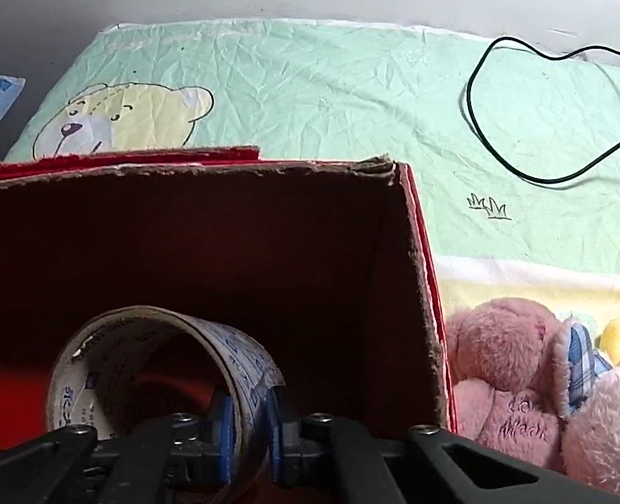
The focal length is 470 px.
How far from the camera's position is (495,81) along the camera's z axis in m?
0.430

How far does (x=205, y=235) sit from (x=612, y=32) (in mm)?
549

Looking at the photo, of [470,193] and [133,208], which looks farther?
[470,193]

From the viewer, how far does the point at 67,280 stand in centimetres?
20.0

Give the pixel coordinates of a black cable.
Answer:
[576, 170]

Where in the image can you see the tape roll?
(152, 375)

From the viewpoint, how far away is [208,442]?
96mm

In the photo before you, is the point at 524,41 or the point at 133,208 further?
the point at 524,41

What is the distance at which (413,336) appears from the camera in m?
0.140

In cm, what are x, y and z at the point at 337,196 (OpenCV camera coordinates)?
(1.0, -2.0, 17.3)

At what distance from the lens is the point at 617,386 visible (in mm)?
168

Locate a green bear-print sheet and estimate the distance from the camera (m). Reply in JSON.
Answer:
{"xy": [351, 99], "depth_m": 0.401}

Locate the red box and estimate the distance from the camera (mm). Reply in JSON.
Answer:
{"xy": [416, 310], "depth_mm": 139}

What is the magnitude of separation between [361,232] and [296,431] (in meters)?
0.102

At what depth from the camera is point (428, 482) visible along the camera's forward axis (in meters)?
0.074

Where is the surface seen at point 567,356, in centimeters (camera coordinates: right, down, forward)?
(11.9, 4.6, 19.4)

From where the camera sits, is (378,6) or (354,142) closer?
(354,142)

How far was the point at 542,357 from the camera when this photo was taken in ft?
0.681

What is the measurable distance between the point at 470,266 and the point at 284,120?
0.620 feet

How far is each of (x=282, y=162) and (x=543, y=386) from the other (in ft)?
0.527

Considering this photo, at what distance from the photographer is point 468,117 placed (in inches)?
15.52
